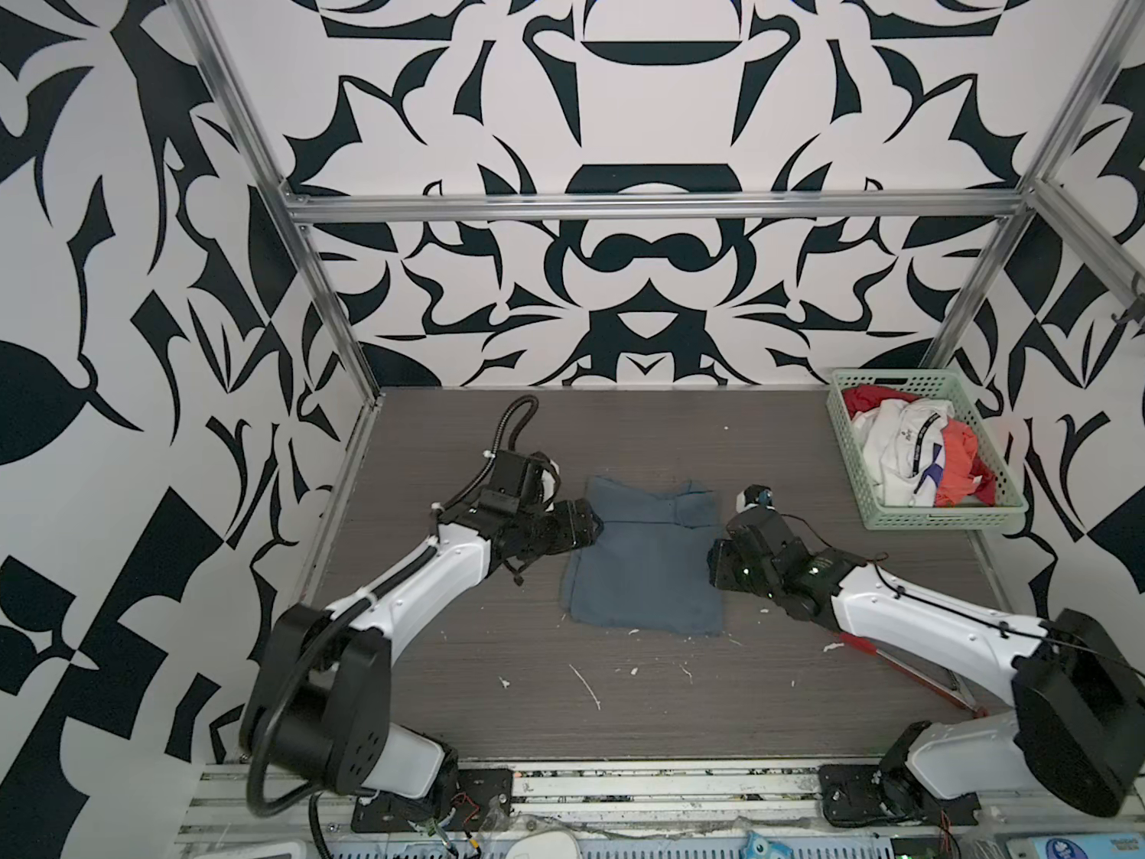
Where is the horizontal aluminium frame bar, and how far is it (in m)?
(302, 207), 0.946 m
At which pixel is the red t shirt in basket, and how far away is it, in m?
(966, 478), 0.999 m
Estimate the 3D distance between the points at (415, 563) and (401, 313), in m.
0.739
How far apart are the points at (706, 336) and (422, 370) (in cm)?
60.5
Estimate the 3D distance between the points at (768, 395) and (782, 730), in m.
0.667
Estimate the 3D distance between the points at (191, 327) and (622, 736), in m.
0.801
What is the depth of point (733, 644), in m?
0.894
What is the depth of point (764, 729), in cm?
81.1
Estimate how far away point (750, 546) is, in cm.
68.5
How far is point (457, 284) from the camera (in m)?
1.091
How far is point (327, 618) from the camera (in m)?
0.466
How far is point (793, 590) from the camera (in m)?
0.638
